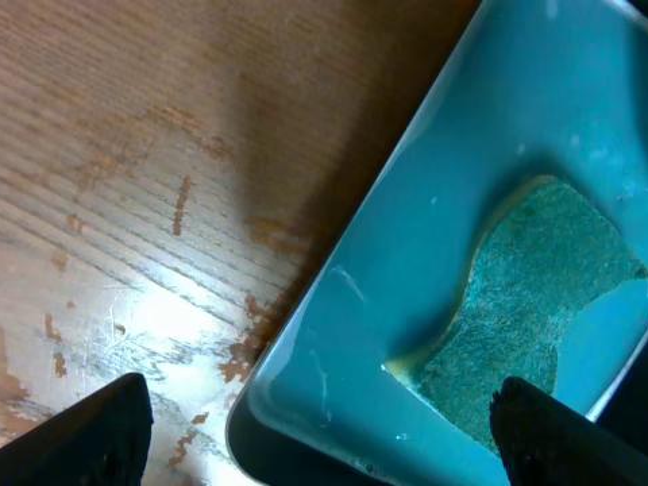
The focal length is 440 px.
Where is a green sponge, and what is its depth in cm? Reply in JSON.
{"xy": [552, 258], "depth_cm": 19.0}
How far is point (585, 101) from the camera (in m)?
0.208
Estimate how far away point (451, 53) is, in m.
0.198
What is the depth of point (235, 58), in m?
0.189
